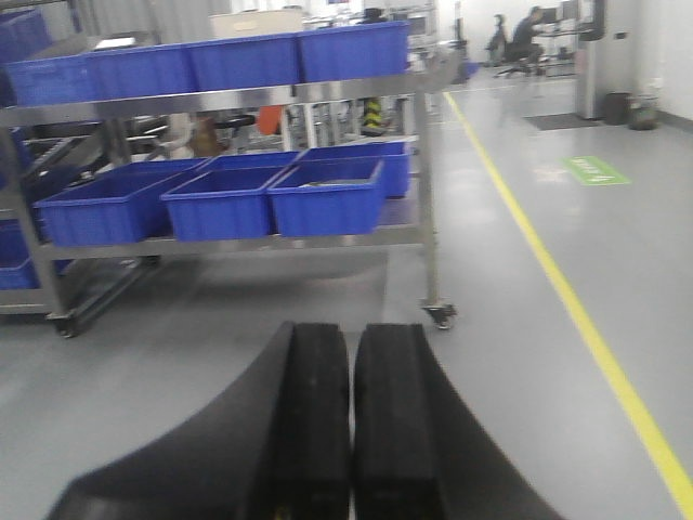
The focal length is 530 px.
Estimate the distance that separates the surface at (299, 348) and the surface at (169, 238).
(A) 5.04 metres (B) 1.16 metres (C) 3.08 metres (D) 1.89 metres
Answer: D
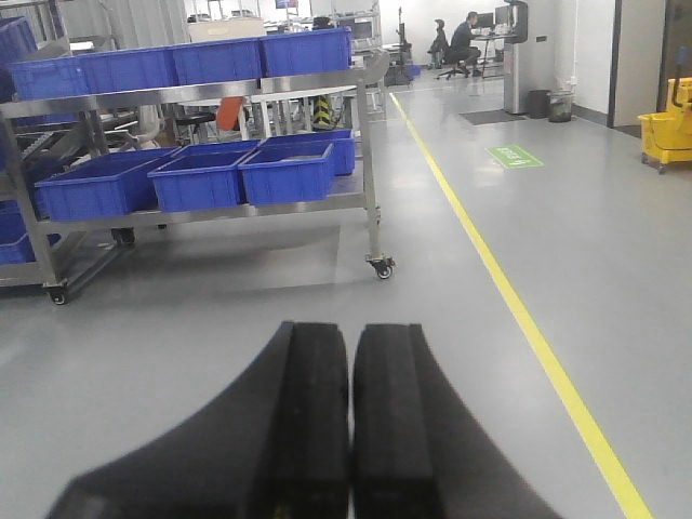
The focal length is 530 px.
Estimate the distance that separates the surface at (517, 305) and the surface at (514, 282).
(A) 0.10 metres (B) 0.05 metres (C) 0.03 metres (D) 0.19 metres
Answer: D
